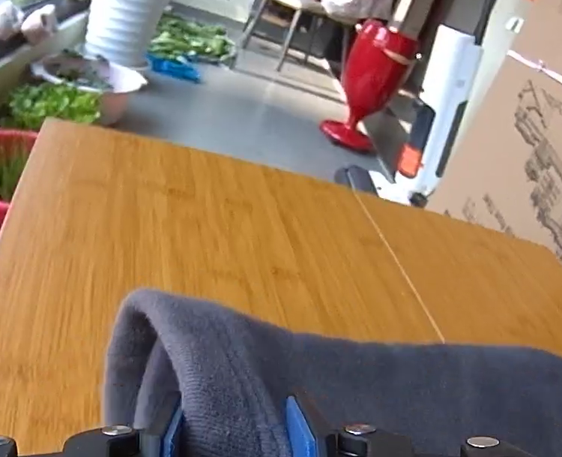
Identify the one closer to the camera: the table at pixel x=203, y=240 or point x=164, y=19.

The table at pixel x=203, y=240 is the nearer one.

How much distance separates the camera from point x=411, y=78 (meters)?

Roughly 2.31 m from the viewpoint.

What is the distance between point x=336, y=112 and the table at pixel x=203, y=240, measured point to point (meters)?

Looks like 2.43 m.

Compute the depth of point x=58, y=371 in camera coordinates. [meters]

Its depth is about 0.21 m.

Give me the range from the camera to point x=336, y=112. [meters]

It's about 2.67 m away.

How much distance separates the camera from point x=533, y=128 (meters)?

Looks like 0.85 m.

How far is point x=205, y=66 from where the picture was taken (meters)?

About 2.62 m from the camera.

